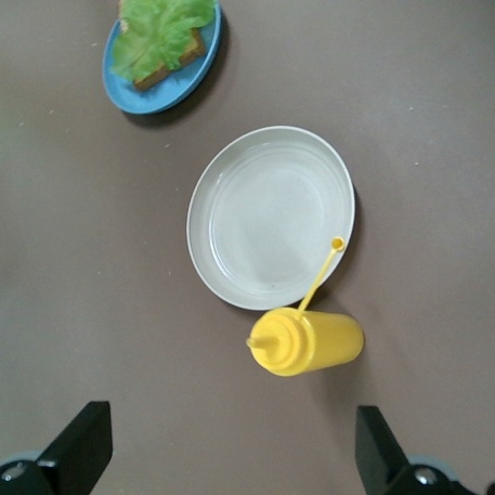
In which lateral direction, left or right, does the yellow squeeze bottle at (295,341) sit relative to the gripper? Right.
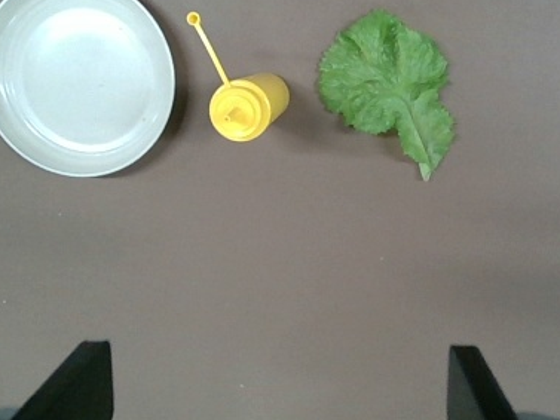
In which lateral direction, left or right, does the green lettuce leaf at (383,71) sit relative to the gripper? Right.
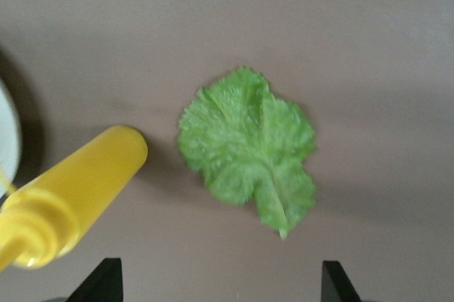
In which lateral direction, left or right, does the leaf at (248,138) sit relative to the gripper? Right.
